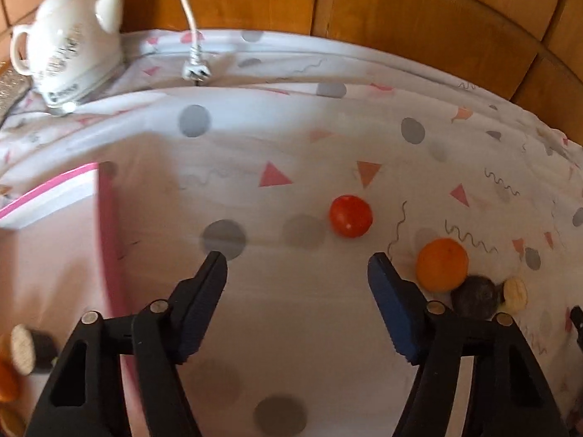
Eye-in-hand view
The real-world width of the red tomato is close to 3 centimeters.
The distance of the red tomato located at (350, 216) from the patterned cloth located at (298, 156) is about 8 centimeters.
The distance from the camera to the orange is 14 centimeters.
From where the picture was taken, the red tomato is about 17 centimeters away.
